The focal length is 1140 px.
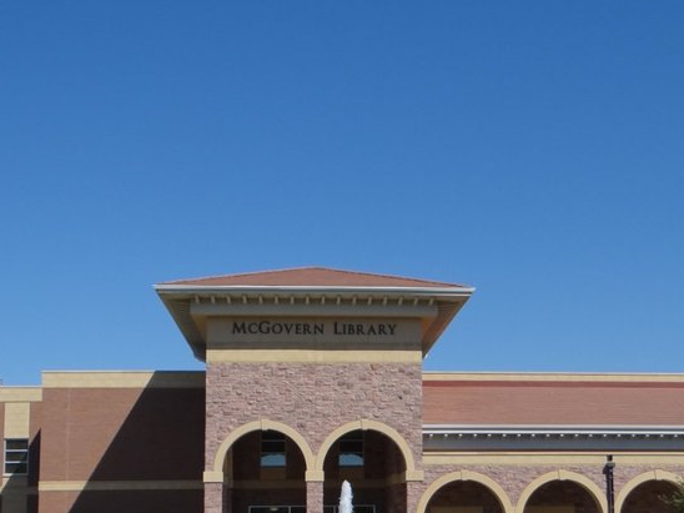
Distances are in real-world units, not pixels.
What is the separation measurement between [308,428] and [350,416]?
4.48 ft

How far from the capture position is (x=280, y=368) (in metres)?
36.1

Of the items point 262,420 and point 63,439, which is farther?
point 63,439

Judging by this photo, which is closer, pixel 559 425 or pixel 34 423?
pixel 559 425

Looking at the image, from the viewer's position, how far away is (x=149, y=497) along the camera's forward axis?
41693 millimetres

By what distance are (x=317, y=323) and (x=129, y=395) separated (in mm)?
10416

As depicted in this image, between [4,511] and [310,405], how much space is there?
15915 millimetres

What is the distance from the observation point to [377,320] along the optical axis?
36189mm

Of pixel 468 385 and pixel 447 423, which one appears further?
pixel 468 385

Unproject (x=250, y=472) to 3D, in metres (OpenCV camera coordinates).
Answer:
(-3.26, 7.70, 40.15)

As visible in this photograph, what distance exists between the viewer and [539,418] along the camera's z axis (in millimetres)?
39301

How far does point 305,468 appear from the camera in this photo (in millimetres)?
38238

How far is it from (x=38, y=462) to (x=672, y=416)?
79.8ft

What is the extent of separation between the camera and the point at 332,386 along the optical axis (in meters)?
36.0

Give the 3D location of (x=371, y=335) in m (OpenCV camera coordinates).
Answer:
(0.95, 2.54, 36.28)

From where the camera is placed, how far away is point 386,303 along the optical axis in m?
35.8

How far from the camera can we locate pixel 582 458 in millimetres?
38095

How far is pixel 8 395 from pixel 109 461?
6171 mm

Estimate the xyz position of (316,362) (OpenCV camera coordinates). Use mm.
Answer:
(-804, 3399, 36122)

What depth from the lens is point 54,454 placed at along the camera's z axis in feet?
138

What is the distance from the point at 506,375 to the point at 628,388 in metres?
5.02
